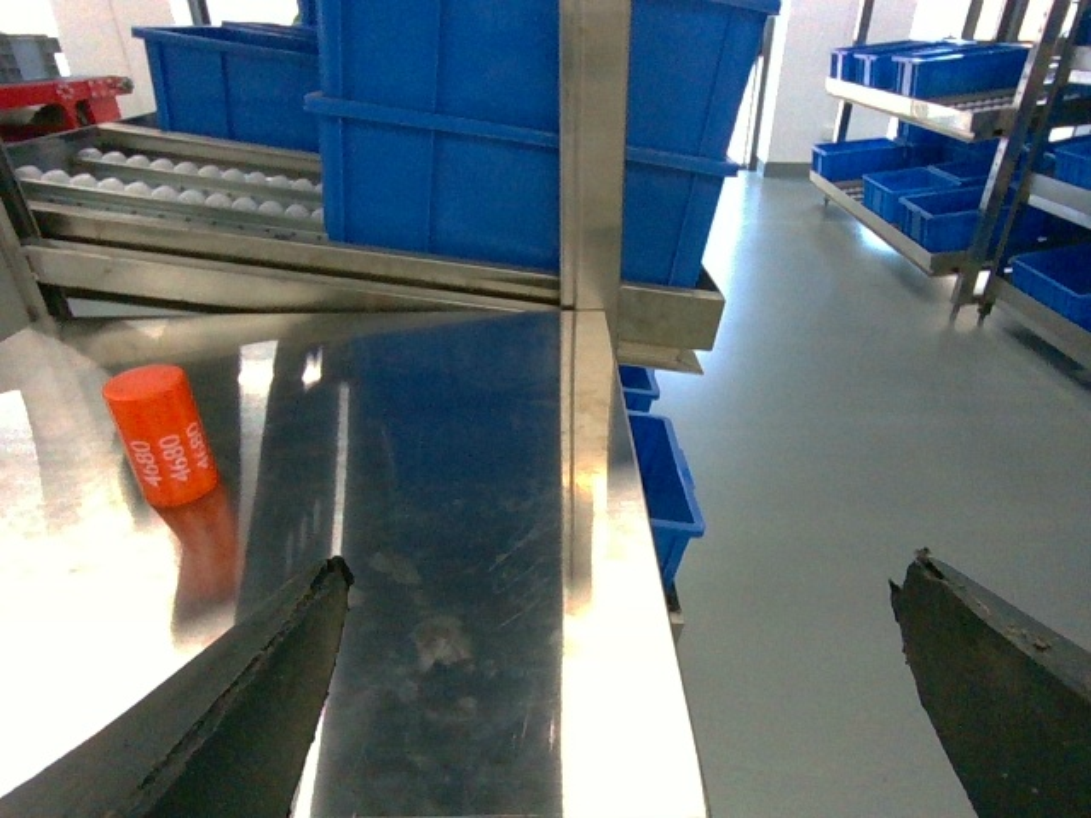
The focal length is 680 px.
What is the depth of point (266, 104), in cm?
115.3
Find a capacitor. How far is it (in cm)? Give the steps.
Location: (161, 435)
Opposite edges: (137, 367), (190, 504)
Apparent size = √((190 - 137)² + (504 - 367)²) = 147 px
True size ≈ 9.5 cm
Depth = focal length · true size / apparent size = 680 · 9.5 / 147 = 43.9 cm
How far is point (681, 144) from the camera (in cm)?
74.9
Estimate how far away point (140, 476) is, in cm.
44.2
